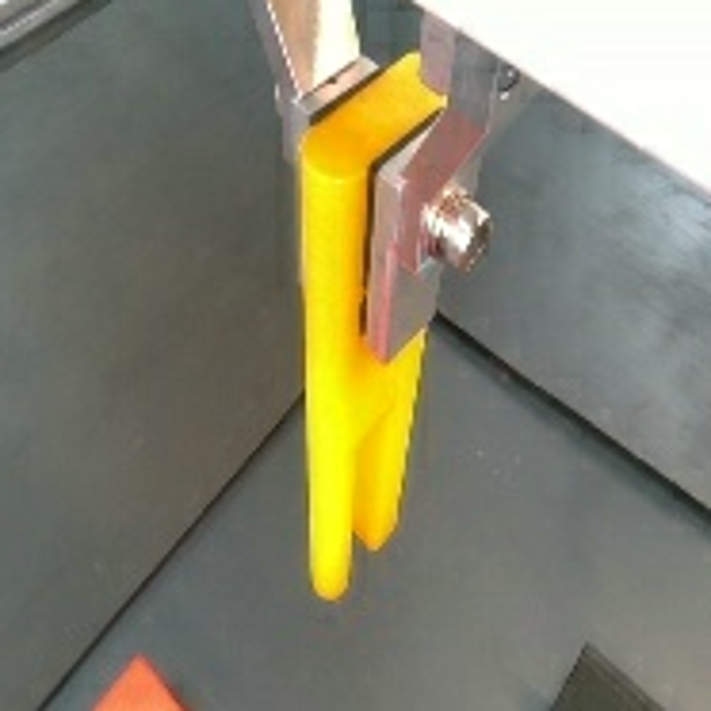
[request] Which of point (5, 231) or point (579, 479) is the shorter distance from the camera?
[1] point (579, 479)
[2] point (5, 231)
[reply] [2]
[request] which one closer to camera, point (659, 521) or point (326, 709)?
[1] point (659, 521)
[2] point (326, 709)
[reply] [2]
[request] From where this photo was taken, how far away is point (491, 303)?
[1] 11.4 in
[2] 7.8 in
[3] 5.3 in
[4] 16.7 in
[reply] [4]
